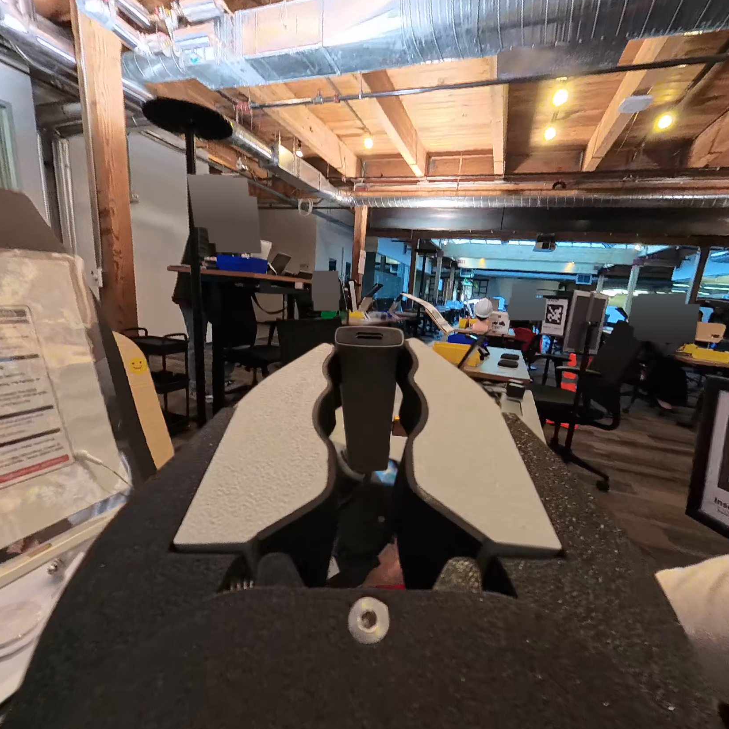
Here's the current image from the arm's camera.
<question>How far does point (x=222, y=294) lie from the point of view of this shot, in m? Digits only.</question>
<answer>2.68</answer>
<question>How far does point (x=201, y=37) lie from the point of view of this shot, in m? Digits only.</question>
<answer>2.32</answer>
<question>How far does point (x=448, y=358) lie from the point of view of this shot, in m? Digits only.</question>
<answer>2.20</answer>
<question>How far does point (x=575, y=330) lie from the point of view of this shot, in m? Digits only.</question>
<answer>1.76</answer>
